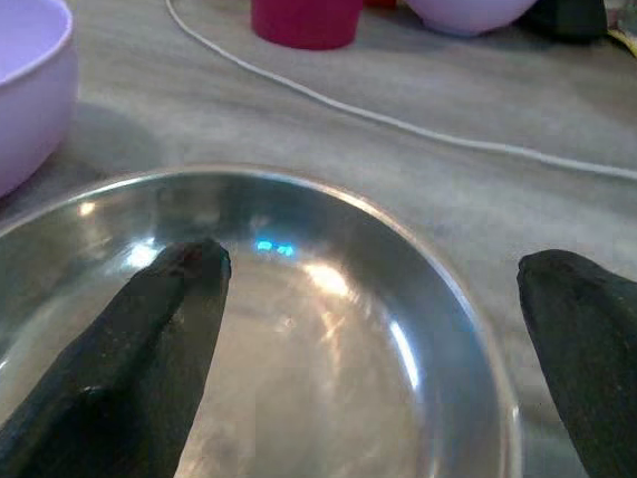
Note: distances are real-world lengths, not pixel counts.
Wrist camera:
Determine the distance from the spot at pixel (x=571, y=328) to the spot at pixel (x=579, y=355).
0.005 m
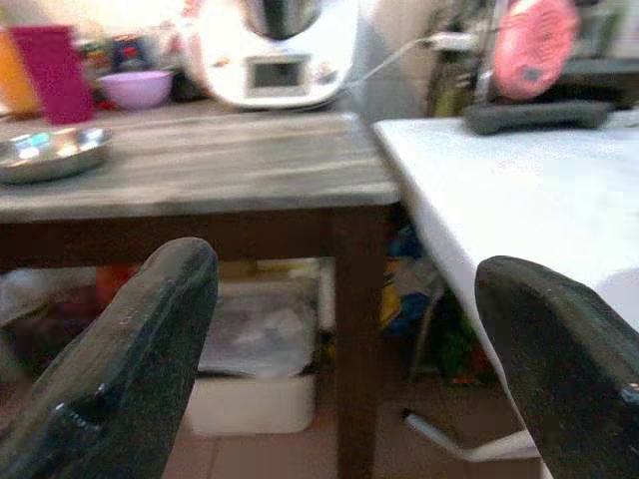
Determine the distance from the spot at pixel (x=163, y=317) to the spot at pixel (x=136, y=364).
0.010 m
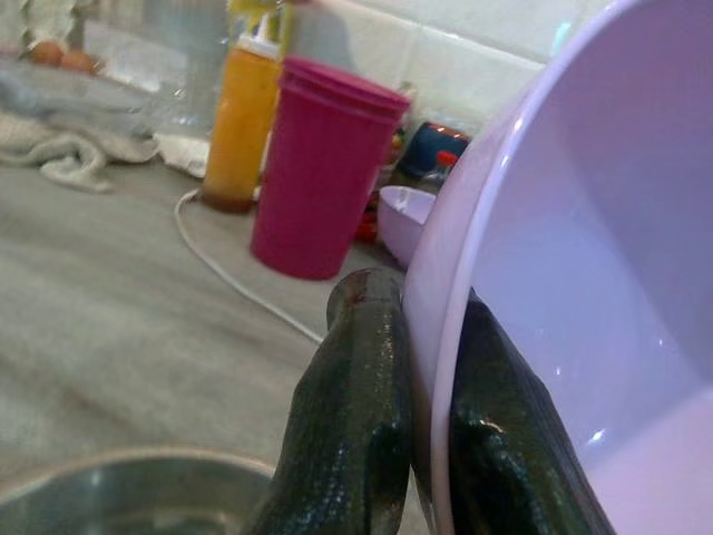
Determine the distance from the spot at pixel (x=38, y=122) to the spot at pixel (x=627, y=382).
0.534 m
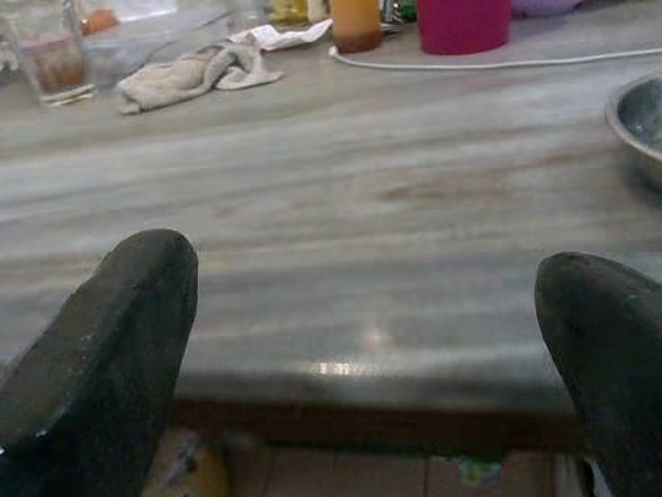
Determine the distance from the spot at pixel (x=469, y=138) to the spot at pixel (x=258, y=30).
0.452 m
